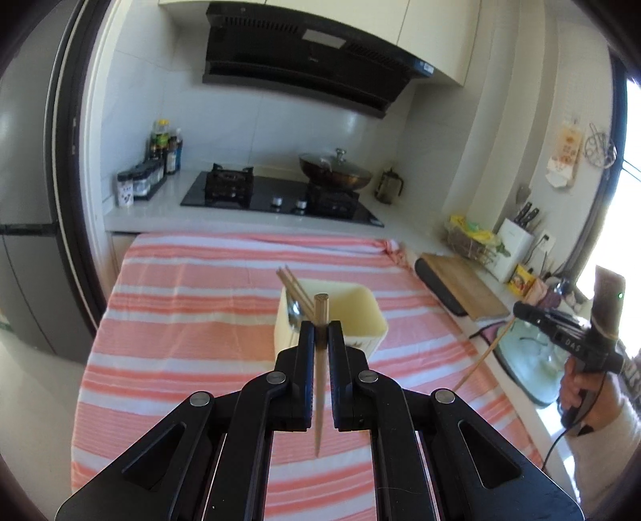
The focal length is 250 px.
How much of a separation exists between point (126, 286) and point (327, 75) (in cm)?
106.0

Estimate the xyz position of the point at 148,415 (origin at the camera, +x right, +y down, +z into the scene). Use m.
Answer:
(-0.252, 0.222, 0.251)

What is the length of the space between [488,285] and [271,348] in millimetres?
818

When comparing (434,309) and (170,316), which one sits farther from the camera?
(434,309)

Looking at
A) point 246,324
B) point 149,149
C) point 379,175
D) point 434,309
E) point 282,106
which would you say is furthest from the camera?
point 379,175

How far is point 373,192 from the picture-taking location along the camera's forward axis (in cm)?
137.0

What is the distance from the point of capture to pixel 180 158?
986 millimetres

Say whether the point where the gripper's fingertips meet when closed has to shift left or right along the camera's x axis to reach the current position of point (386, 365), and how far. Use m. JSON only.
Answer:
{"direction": "right", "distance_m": 0.137}

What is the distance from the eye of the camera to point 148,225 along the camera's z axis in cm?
59.3

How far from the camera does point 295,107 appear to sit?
3.339ft

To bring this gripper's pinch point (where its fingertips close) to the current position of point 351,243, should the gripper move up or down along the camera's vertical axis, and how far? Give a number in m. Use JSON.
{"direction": "up", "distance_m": 0.104}

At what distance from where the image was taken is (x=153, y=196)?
0.70 metres

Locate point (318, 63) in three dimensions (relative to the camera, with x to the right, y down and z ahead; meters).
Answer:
(0.001, -0.837, 0.776)

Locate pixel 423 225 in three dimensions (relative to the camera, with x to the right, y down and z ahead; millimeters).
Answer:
(491, -185, 1075)

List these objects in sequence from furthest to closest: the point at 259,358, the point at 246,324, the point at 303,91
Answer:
the point at 303,91, the point at 246,324, the point at 259,358

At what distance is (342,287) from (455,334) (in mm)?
383

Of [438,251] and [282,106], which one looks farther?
[282,106]

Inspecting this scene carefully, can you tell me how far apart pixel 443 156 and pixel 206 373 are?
116.6cm

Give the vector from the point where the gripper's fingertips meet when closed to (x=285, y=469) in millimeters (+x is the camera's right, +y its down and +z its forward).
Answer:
(-46, 248, 125)

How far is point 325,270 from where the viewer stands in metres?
0.69

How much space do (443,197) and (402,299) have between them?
0.58 m

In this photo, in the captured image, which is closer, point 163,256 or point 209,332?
point 209,332

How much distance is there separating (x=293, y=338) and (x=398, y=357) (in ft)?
0.90

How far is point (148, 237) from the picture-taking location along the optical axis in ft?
1.90

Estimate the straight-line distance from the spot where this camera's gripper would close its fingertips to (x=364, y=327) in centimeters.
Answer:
31.6

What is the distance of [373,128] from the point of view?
117.2 centimetres

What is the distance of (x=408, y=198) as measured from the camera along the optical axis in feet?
3.86
